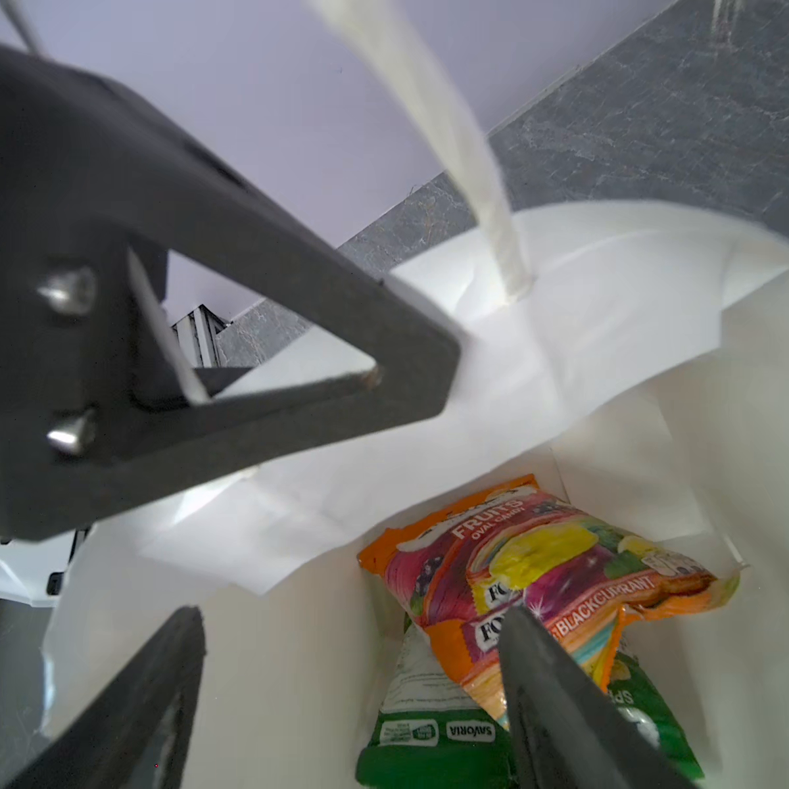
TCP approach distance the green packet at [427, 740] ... 5 cm
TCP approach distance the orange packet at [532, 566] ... 8 cm
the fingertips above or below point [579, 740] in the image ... above
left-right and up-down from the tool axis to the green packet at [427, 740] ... right 4 cm and down 14 cm
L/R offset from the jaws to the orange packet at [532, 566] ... right 8 cm
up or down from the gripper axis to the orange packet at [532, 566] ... down
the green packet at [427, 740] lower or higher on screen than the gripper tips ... lower
